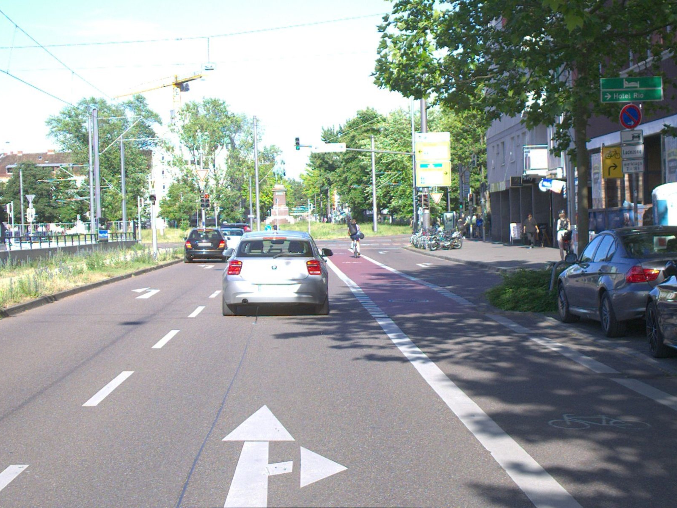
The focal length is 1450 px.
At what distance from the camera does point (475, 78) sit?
27.1 meters

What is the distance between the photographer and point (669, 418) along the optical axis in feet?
38.1

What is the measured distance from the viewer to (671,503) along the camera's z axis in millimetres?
8032

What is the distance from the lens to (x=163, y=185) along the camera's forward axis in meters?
54.9

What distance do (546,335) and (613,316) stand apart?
1079 mm

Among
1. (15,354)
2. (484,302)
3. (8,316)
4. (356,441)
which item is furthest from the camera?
(484,302)

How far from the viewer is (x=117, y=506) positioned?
779 centimetres

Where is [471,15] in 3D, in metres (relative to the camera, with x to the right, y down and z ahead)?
(2.25, -4.01, 24.55)

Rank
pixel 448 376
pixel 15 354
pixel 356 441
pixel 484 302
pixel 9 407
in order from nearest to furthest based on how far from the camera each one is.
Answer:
1. pixel 356 441
2. pixel 9 407
3. pixel 448 376
4. pixel 15 354
5. pixel 484 302

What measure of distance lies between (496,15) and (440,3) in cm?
156

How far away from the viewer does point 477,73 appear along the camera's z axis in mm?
26575

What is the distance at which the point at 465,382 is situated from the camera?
1420 cm

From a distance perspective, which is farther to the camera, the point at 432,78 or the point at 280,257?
the point at 432,78

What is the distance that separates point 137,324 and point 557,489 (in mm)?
13714

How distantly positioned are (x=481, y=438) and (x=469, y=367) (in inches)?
209

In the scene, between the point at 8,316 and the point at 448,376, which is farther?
the point at 8,316

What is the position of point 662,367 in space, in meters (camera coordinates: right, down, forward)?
(3.55, 1.23, 15.93)

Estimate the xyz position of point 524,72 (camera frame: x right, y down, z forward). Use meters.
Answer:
(3.31, -3.21, 25.84)

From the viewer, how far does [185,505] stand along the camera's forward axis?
7767 millimetres

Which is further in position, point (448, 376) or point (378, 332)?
point (378, 332)

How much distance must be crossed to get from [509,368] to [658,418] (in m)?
4.03

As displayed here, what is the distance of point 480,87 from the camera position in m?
25.7

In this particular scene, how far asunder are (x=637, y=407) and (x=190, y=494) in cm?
553
